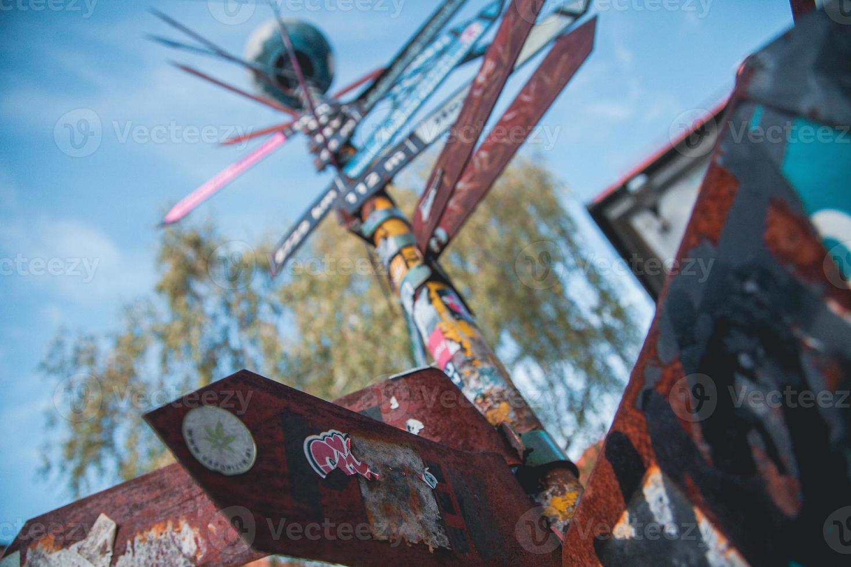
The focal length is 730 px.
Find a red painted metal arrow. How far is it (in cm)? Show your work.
Position in the image: (515, 128)
Edge pixels: (432, 251), (595, 18)
Size in pixels = √((595 - 432)² + (251 - 18)²) = 284 px
Physical size ≈ 73.3 cm
Distance = focal length · physical size / size in pixels = 730 · 73.3 / 284 = 188.4 cm
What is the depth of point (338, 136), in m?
2.822
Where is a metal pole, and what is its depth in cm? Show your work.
Position in the image: (470, 358)
Edge pixels: (367, 202), (572, 514)
Size in pixels = √((572 - 367)² + (514 - 202)²) = 373 px
Physical size ≈ 92.9 cm
Distance = focal length · physical size / size in pixels = 730 · 92.9 / 373 = 181.8 cm
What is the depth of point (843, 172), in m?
0.825
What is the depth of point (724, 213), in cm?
87.6
